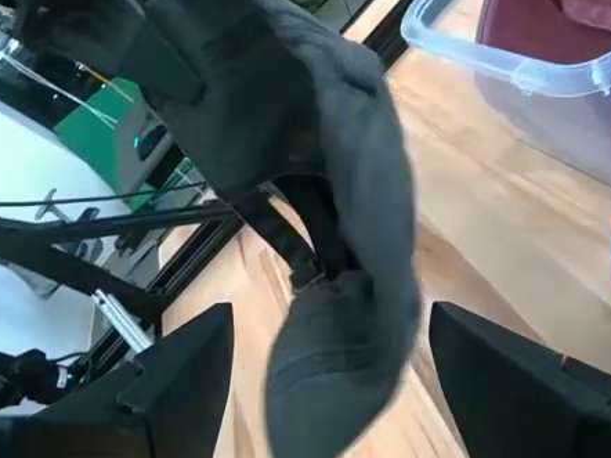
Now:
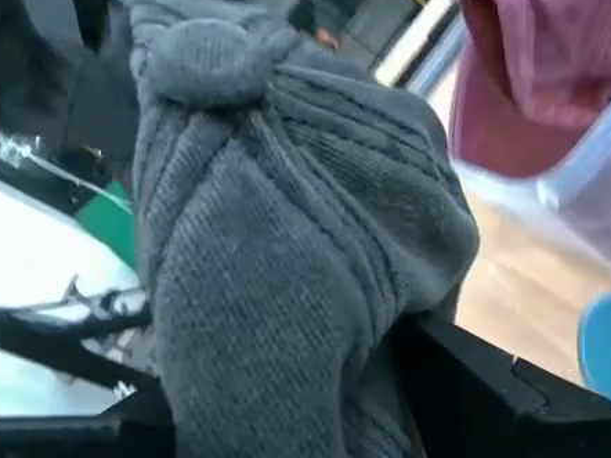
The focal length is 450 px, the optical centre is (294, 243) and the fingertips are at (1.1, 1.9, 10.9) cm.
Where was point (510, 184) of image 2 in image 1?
[554, 68]
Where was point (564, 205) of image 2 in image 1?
out of view
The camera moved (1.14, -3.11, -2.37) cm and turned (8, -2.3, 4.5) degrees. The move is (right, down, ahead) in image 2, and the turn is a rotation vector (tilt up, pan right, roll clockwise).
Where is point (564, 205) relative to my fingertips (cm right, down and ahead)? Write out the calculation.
Same point in image 1: out of view, so can't triangulate
Depth by eye ~ 22.1 cm
Right of the camera = (x - centre x) * depth / focal length = (564 - 294) * 22.1 / 450 = 13.3 cm
Down from the camera = (y - centre y) * depth / focal length = (205 - 243) * 22.1 / 450 = -1.9 cm
From the fingertips = (right, down, depth) - fingertips = (13.3, -1.9, 22.1) - (1.1, 1.9, 10.9) = (12.2, -3.8, 11.2) cm
Between the fingers? no
